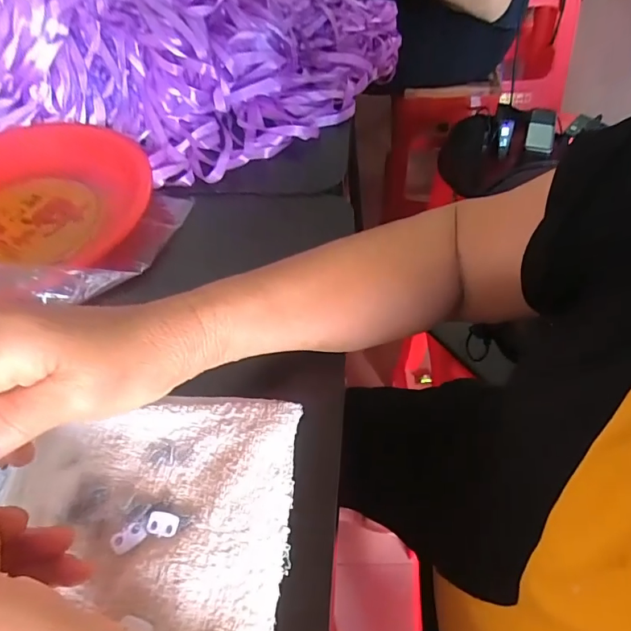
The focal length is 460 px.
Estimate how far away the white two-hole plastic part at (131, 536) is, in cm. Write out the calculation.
Endpoints: (111, 549), (144, 525)
Physical size: about 2.3 cm
Size in pixels = sqrt((144 - 111)^2 + (549 - 525)^2) = 41 px
Depth = focal length * physical size / size in pixels = 460 * 2.3 / 41 = 25.8 cm
